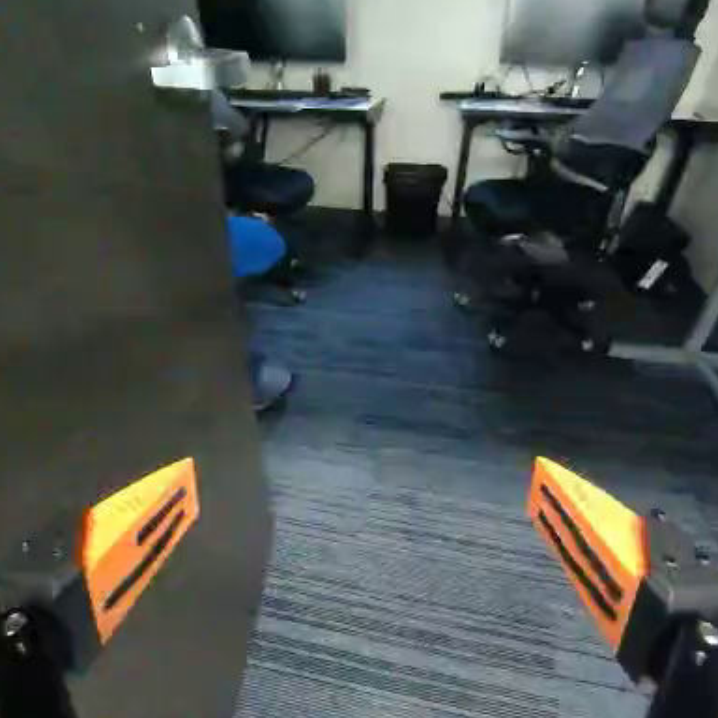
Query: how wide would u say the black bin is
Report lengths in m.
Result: 0.31 m.
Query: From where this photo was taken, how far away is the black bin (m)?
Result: 2.57 m.
